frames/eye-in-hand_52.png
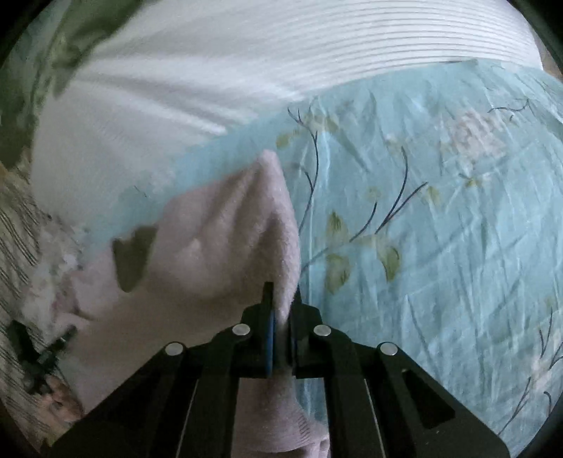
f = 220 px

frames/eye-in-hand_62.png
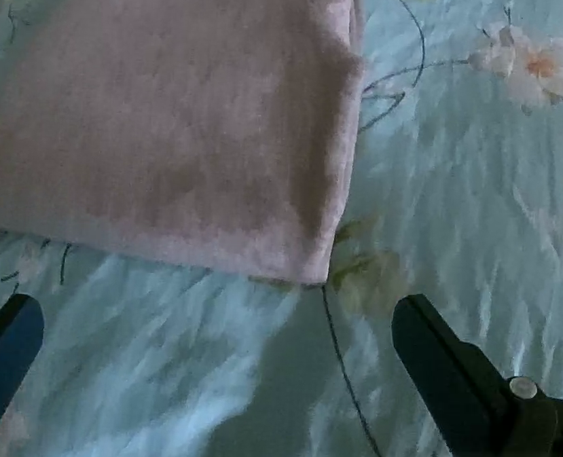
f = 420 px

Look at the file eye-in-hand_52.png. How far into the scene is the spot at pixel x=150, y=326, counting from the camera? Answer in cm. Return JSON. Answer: {"result_cm": 20.7}
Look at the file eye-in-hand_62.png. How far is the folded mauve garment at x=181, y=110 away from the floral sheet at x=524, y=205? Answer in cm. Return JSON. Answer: {"result_cm": 19.4}
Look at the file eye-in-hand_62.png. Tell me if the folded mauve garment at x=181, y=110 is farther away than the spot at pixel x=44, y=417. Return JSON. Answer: {"result": true}
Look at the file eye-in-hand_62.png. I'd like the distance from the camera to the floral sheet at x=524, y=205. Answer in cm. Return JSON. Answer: {"result_cm": 20.5}
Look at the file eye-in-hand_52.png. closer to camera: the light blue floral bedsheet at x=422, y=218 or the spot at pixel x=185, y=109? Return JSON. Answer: {"result": "light blue floral bedsheet at x=422, y=218"}
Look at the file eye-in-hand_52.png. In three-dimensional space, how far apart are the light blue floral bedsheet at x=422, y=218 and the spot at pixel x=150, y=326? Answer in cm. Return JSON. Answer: {"result_cm": 29.6}
